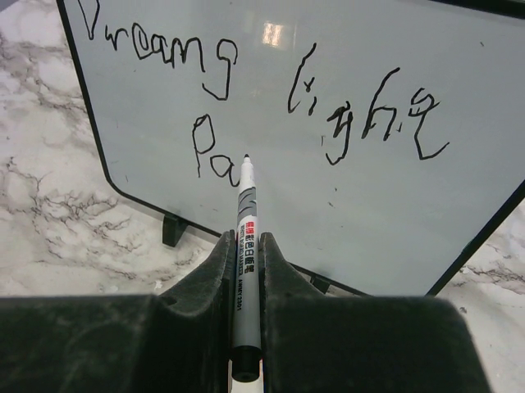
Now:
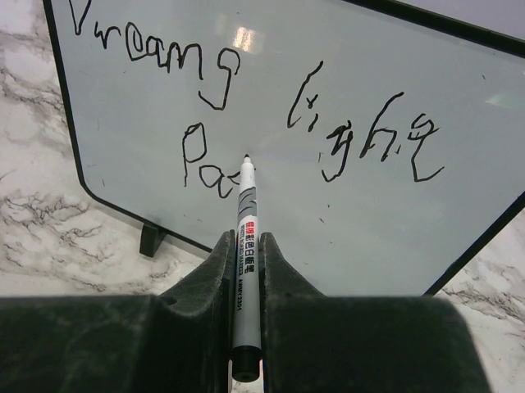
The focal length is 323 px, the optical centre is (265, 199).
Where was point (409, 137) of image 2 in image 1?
[410, 114]
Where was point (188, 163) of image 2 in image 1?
[199, 154]
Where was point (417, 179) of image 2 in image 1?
[422, 157]
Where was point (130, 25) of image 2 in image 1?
[136, 26]
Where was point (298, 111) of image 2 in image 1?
[297, 96]
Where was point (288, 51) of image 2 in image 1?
[281, 37]
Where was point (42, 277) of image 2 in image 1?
[78, 267]
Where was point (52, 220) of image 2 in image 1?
[86, 215]
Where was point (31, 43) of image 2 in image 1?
[61, 54]
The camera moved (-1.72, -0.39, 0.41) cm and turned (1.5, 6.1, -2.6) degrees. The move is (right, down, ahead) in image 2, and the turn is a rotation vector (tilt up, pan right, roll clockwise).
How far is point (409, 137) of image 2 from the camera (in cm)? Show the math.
Match in image 1: (410, 114)
Lens distortion: small
Corrected for the turn = (410, 114) rotated by (-1.5, -6.1, 2.6) degrees = (373, 132)
Disparity in x = 373 - 409 = -36 px
Pixels from centre = 373 - 265 = 108 px
Depth = (focal length * move right - pixels from centre * move ahead) / disparity = (323 * (-1.72) - 108 * 0.41) / (-36) = (-555.56 - 44.28) / (-36) = -599.84 / (-36) = 16.7 cm
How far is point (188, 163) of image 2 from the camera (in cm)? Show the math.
Match in image 1: (199, 154)
Lens distortion: small
Corrected for the turn = (199, 154) rotated by (-1.5, -6.1, 2.6) degrees = (165, 158)
Disparity in x = 165 - 188 = -23 px
Pixels from centre = 165 - 265 = -100 px
Depth = (focal length * move right - pixels from centre * move ahead) / disparity = (323 * (-1.72) - (-100) * 0.41) / (-23) = (-555.56 - (-41)) / (-23) = -514.56 / (-23) = 22.4 cm
